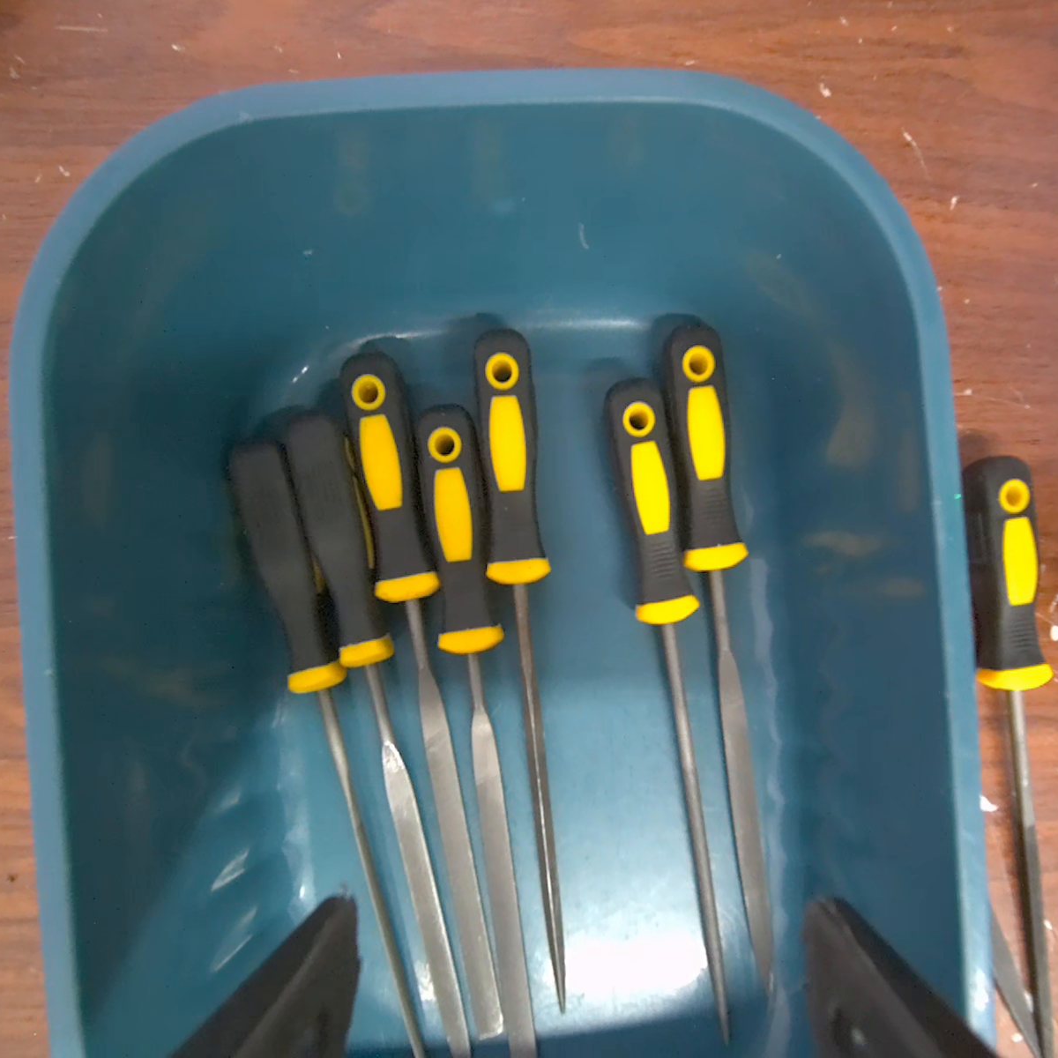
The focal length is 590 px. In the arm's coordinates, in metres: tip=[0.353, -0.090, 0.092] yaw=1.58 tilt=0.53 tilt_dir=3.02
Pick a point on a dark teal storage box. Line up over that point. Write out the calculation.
Dark teal storage box: pixel (305, 218)
Spot straight below the gripper: (553, 778)
Offset right in the image ≈ -0.053 m
Offset up in the image ≈ 0.120 m
Image right, in the arm's axes = (cos(yaw), sin(yaw)) = (cos(1.58), sin(1.58)) = (-0.009, 1.000)
Image up, in the arm's axes = (-sin(yaw), cos(yaw)) = (-1.000, -0.009)
Move = offset right * image right + offset up * image up = -0.053 * (-0.009, 1.000) + 0.120 * (-1.000, -0.009) = (-0.120, -0.054) m
New position = tip + move = (0.353, -0.090) + (-0.120, -0.054) = (0.233, -0.144) m
Length of the move = sqrt((-0.120)^2 + (-0.054)^2) = 0.132 m
Lined up before the move (within 0.02 m)? 0.132 >= 0.02, so no
